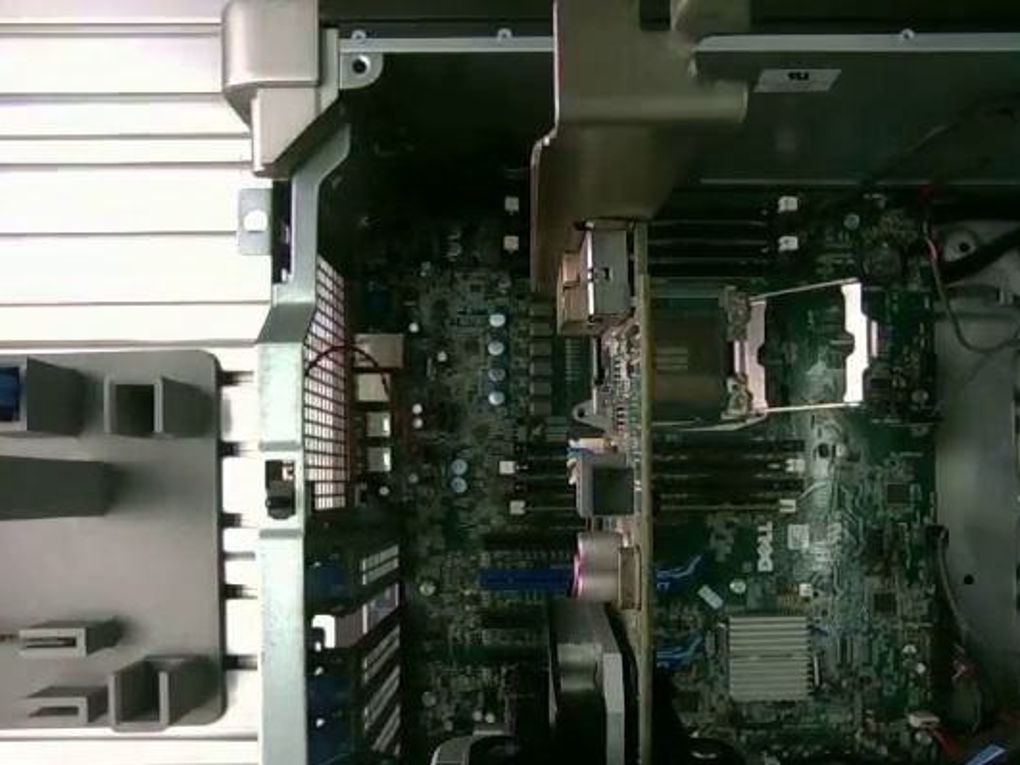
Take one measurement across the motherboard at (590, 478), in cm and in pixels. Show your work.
True span ~ 29.4 cm
Endpoints: (381, 478), (932, 478)
Span in pixels = 932 - 381 = 551 px
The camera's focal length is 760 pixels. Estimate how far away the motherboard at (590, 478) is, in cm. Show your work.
Depth = focal length * true span / span in pixels = 760 * 29.4 / 551 = 40.6 cm
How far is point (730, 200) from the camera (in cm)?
40.3
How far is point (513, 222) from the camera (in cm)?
39.2
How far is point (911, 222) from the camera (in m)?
0.41
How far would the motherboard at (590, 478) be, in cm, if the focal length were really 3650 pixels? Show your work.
Depth = focal length * true span / span in pixels = 3650 * 29.4 / 551 = 194.8 cm
